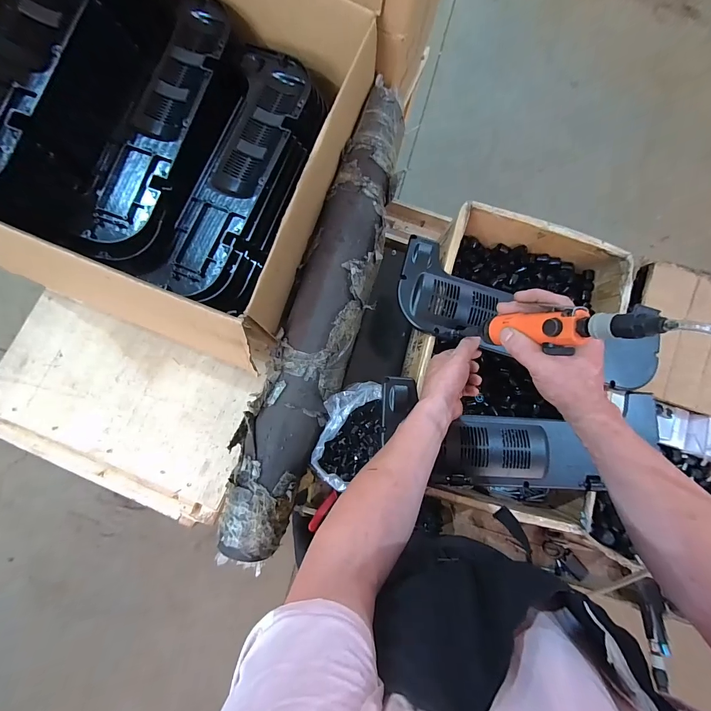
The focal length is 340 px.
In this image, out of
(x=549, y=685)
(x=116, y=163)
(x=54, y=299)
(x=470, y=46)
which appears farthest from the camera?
(x=470, y=46)

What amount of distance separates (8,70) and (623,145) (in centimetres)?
219.1

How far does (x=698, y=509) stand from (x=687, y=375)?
0.470 metres

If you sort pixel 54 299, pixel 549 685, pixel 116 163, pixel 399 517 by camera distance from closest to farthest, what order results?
1. pixel 549 685
2. pixel 399 517
3. pixel 116 163
4. pixel 54 299

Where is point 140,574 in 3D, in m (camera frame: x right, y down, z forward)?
(-0.778, 0.791, 1.213)

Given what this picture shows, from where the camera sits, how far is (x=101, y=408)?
0.684 metres

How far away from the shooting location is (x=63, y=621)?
3.694 feet

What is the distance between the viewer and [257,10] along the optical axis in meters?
0.591

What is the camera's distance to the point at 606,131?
161.6cm

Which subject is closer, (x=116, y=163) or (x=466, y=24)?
(x=116, y=163)

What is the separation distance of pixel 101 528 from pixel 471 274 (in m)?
1.513

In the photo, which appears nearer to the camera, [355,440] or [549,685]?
[549,685]

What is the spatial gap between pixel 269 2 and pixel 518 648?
0.932 metres

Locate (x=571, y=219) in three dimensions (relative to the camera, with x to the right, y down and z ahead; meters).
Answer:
(1.085, -0.684, 1.686)

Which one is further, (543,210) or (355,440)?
(543,210)

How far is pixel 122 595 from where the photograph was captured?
3.897ft

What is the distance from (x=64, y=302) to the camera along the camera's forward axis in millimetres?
687

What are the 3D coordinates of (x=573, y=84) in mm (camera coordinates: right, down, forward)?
(1053, -1305, 1618)

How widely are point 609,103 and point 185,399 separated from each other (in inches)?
87.97

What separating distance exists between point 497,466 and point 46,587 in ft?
4.848

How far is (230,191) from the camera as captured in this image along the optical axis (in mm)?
571

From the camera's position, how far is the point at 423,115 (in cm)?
162.9

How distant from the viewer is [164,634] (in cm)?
123.6
